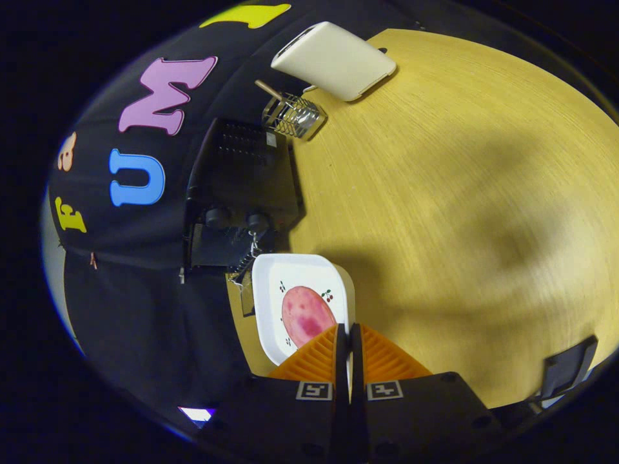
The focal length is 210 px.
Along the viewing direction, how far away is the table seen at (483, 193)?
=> 13.2 cm
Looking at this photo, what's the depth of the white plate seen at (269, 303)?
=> 25.7 cm
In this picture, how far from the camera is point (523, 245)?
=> 9.9 cm
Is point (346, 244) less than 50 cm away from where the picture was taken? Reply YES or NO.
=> YES
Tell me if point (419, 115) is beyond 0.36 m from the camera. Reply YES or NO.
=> NO
